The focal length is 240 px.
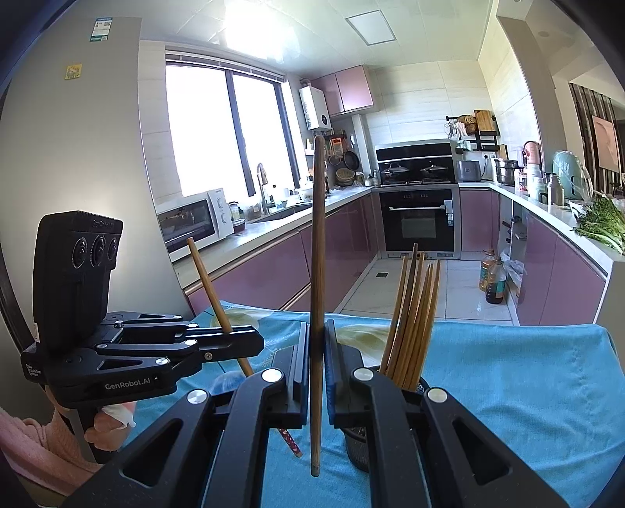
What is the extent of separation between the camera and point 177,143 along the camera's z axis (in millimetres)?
1225

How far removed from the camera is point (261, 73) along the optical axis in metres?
1.688

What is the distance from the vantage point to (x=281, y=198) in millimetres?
1926

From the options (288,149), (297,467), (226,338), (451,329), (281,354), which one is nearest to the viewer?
(281,354)

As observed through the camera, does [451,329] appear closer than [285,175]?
Yes

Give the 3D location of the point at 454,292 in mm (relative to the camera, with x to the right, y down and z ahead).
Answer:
(1121, 176, 1687)

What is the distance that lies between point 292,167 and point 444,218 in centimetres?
164.2

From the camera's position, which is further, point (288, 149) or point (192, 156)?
point (288, 149)

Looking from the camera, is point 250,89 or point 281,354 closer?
point 281,354

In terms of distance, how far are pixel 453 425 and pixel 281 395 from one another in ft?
0.189

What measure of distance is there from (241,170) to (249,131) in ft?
1.363

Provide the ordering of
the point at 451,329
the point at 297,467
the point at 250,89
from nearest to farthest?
the point at 297,467, the point at 451,329, the point at 250,89

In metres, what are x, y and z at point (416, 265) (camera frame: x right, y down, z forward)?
(0.097, -0.005, 0.211)

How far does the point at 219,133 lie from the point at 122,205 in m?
1.449

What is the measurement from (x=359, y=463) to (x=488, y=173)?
2.930 metres

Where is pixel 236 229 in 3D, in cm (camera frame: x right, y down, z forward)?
(-41.3, -21.7, 122.6)

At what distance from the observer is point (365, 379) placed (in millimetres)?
76

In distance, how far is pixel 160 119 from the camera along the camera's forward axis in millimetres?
962

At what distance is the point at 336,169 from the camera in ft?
8.814

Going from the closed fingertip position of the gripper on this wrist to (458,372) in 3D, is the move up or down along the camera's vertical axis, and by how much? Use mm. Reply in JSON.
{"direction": "down", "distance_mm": 107}

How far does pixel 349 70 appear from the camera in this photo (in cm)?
202.7

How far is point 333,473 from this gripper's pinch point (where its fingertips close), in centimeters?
19.4

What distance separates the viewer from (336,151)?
2616mm

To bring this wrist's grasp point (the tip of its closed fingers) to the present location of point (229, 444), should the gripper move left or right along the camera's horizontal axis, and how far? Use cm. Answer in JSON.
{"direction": "left", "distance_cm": 2.3}

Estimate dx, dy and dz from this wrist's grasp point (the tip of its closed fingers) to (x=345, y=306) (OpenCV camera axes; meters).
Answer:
(0.247, 0.246, 1.751)

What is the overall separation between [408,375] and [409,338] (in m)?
0.035

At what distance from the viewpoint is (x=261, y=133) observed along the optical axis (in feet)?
6.387
